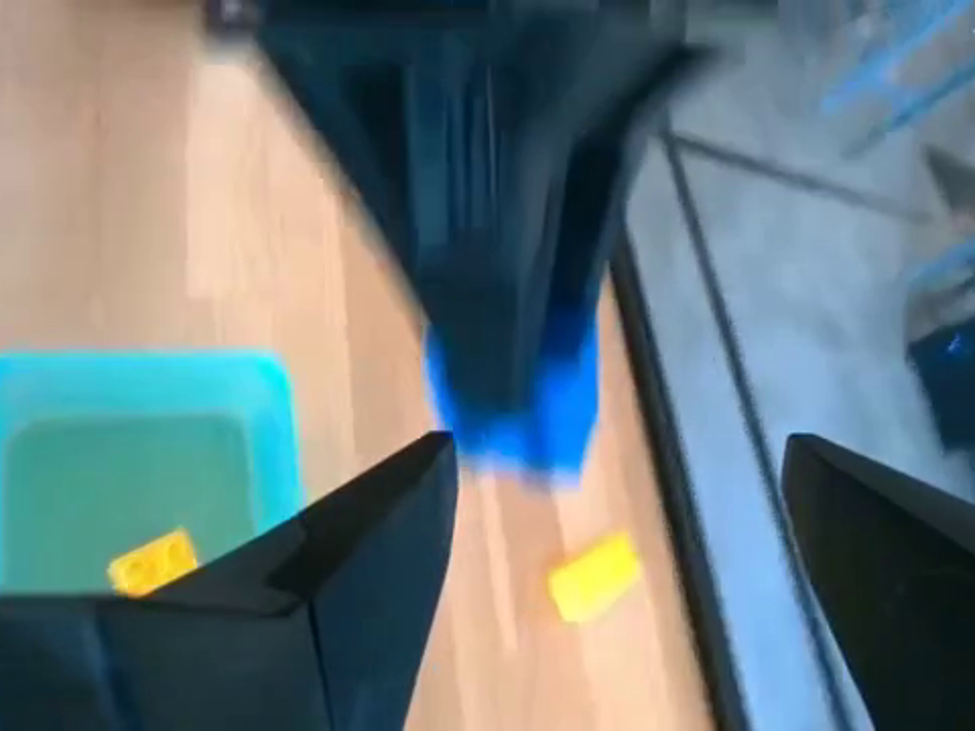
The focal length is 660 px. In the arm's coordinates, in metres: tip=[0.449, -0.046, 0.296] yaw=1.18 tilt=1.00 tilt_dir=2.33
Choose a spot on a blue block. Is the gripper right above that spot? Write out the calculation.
Blue block: at (561, 413)
Going straight down, the gripper lands at: (245, 653)
Gap right in the picture ≈ 0.005 m
Gap up in the picture ≈ 0.022 m
Picture right, in the arm's axes = (cos(yaw), sin(yaw)) = (cos(1.18), sin(1.18)) = (0.381, 0.925)
Picture up, in the arm's axes = (-sin(yaw), cos(yaw)) = (-0.925, 0.381)
Move = gap right · picture right + gap up · picture up = 0.005 · (0.381, 0.925) + 0.022 · (-0.925, 0.381) = (-0.018, 0.013) m
New position = tip + move = (0.449, -0.046) + (-0.018, 0.013) = (0.431, -0.033) m
Length of the move = √((-0.018)² + 0.013²) = 0.022 m
Lined up (within 0.02 m)? 0.022 ≥ 0.02, so no
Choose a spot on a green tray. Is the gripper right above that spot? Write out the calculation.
Green tray: at (114, 457)
Going straight down, the gripper lands at: (245, 653)
Gap right in the picture ≈ -0.082 m
Gap up in the picture ≈ 0.086 m
Picture right, in the arm's axes = (cos(yaw), sin(yaw)) = (cos(1.18), sin(1.18)) = (0.381, 0.925)
Picture up, in the arm's axes = (-sin(yaw), cos(yaw)) = (-0.925, 0.381)
Move = gap right · picture right + gap up · picture up = -0.082 · (0.381, 0.925) + 0.086 · (-0.925, 0.381) = (-0.111, -0.043) m
New position = tip + move = (0.449, -0.046) + (-0.111, -0.043) = (0.338, -0.089) m
Length of the move = √((-0.111)² + (-0.043)²) = 0.119 m
Lined up (within 0.02 m)? 0.119 ≥ 0.02, so no
